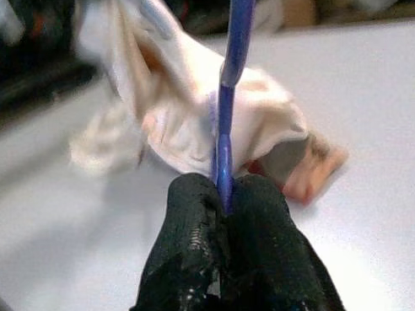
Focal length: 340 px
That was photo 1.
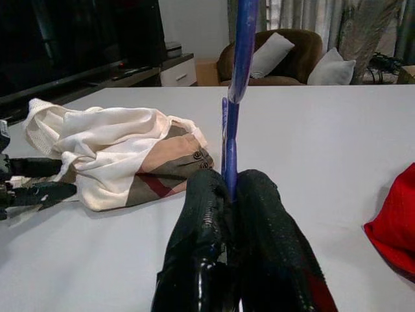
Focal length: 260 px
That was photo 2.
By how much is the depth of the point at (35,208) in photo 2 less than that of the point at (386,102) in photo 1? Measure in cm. 5.9
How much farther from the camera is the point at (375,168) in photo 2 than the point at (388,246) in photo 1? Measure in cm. 8.5
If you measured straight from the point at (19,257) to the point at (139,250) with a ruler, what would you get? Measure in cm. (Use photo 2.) 12.6
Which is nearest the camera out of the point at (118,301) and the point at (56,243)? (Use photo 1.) point at (118,301)
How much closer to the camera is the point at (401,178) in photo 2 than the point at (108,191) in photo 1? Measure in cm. 12.3
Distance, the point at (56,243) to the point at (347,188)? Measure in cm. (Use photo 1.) 27.9
